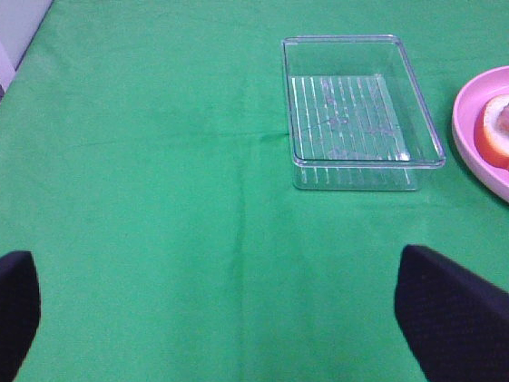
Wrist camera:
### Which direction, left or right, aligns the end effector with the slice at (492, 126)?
Right

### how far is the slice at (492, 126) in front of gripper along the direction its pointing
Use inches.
13.1 inches

